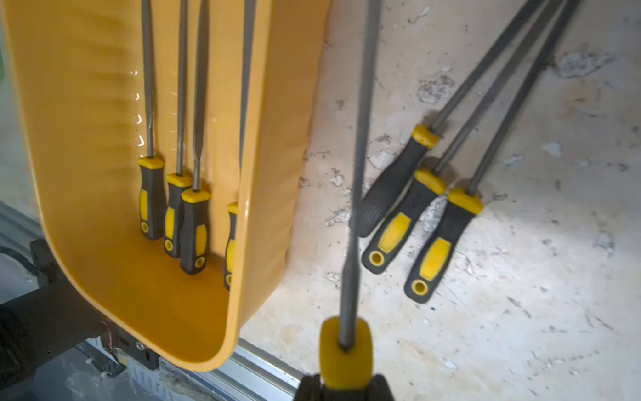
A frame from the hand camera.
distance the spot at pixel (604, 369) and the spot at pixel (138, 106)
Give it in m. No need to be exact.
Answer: Somewhere around 0.31 m.
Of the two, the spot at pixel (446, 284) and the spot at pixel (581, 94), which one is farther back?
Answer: The spot at pixel (446, 284), I'd say.
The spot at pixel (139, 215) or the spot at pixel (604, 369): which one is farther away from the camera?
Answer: the spot at pixel (139, 215)
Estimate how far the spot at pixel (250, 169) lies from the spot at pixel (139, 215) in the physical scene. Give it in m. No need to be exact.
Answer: Somewhere around 0.17 m.
